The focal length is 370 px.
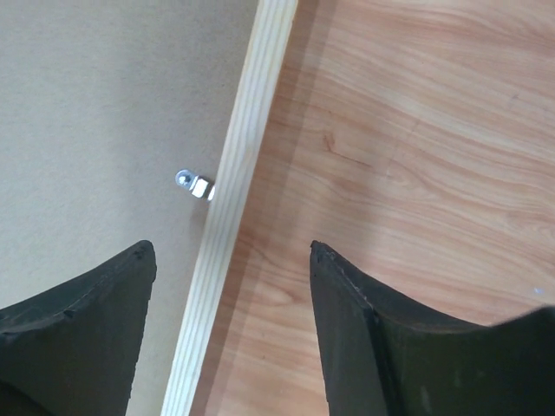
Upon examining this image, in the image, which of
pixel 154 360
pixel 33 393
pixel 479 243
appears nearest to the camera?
pixel 33 393

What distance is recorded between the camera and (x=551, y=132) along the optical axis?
0.542 ft

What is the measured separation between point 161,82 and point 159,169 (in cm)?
4.0

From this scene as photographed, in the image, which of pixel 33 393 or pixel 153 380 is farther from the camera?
pixel 153 380

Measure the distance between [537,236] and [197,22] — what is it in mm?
178

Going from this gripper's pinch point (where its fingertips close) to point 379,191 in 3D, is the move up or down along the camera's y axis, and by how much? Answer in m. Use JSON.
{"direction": "up", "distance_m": 0.024}

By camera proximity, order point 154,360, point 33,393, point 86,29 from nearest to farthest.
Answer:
point 33,393, point 86,29, point 154,360

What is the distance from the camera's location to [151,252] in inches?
5.53

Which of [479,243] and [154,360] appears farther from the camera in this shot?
[154,360]

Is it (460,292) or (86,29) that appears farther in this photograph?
(460,292)

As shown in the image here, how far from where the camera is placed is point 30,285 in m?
0.189

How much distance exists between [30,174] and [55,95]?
42mm

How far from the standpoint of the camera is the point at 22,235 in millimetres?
182

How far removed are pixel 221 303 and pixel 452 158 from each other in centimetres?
13.0

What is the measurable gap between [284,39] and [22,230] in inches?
6.28

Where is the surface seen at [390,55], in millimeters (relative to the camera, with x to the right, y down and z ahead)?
(47, -64, 160)

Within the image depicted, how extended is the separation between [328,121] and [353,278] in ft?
0.284

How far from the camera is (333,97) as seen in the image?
165mm

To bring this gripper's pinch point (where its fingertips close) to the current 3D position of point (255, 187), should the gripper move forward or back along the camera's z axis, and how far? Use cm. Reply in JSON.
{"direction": "forward", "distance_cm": 2.9}

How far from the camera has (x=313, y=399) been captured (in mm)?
205

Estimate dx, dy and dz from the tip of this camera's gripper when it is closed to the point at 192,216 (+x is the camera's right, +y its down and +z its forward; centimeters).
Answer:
(-2.2, -1.3, 3.0)

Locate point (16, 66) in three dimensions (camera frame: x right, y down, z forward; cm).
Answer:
(-12.2, -6.7, 16.2)

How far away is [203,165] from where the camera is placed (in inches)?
6.77

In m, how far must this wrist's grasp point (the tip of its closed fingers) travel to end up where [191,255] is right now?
0.042

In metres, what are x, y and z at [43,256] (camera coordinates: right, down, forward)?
(-0.123, 0.025, 0.184)

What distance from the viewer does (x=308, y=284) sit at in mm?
188

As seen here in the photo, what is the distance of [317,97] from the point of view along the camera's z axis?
0.542ft
